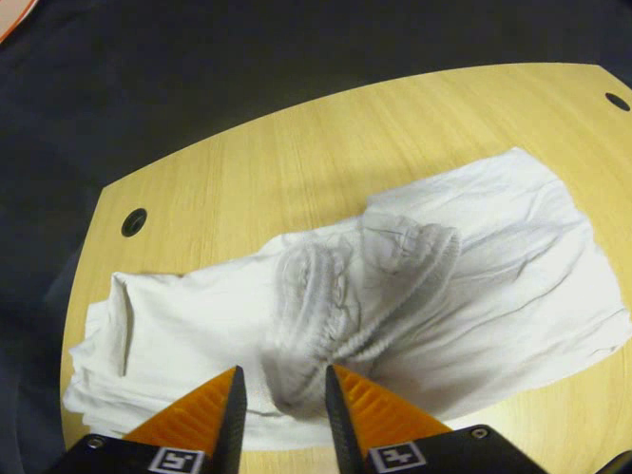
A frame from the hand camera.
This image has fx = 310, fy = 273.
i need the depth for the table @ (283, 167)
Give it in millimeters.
~363 mm
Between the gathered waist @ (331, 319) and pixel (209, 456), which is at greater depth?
the gathered waist @ (331, 319)
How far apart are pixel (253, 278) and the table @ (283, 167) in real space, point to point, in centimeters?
~16.6 cm
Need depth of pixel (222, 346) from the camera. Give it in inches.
~9.9 in
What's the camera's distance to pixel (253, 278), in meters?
~0.277 m
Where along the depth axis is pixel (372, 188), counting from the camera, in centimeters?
~31.0 cm
